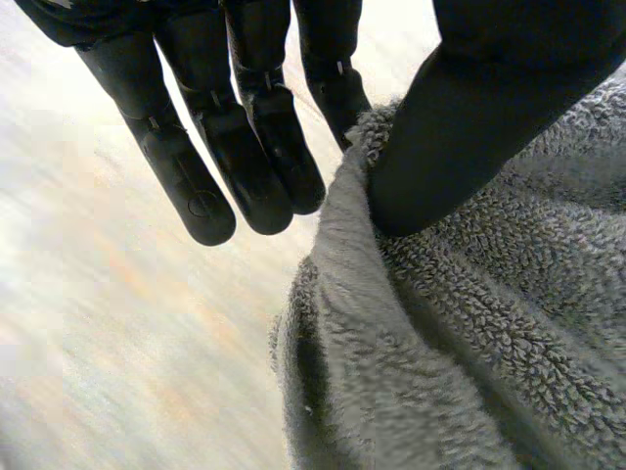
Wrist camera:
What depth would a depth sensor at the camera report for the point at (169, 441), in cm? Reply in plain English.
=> Roughly 42.0 cm from the viewpoint.
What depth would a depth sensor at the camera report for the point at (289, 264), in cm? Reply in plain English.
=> Roughly 47.7 cm from the viewpoint.
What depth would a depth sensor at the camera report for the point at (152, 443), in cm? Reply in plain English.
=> Roughly 41.9 cm from the viewpoint.
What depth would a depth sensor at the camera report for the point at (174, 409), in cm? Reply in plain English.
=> Roughly 42.9 cm from the viewpoint.
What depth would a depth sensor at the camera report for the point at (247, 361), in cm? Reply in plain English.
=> Roughly 44.3 cm from the viewpoint.
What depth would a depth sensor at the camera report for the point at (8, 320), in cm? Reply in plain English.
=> Roughly 46.4 cm from the viewpoint.
